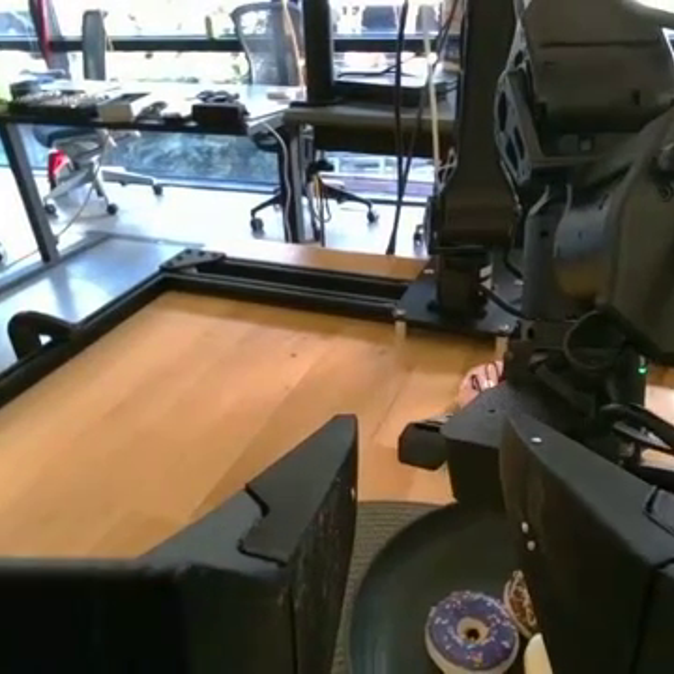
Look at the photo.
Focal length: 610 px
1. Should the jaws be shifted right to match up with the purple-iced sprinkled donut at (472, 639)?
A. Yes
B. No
A. Yes
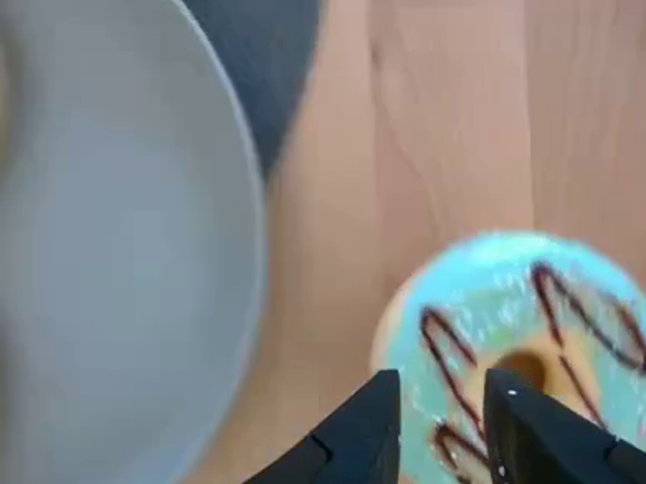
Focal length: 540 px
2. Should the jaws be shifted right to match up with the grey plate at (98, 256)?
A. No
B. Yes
A. No
